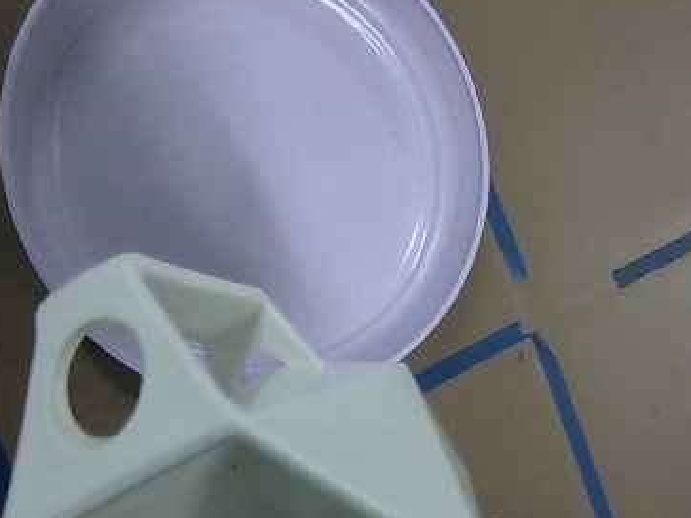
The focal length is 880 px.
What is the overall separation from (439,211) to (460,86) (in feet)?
0.19

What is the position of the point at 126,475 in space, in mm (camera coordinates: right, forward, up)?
(-40, 167, -40)

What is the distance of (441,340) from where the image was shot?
0.40 meters

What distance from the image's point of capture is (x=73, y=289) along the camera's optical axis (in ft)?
0.69

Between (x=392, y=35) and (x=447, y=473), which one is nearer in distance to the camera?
(x=447, y=473)

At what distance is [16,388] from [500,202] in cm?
22.8

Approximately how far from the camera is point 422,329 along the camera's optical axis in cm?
37.0

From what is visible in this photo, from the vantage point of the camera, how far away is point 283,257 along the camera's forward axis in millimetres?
369

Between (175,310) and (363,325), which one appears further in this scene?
(363,325)

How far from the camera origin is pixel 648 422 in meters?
0.45

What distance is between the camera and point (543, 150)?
436 mm

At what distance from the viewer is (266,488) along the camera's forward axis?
0.597 ft

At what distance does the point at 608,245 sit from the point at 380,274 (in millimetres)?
138

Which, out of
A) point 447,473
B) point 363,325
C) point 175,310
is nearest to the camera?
point 447,473

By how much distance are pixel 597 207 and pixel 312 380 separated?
0.28 m

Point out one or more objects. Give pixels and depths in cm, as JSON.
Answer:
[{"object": "cup", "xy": [230, 511], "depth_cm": 18.7}, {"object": "plate", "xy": [247, 120], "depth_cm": 36.7}]

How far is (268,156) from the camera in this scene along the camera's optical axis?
1.213ft

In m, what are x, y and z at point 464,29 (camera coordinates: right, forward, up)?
(0.057, 0.420, 0.111)
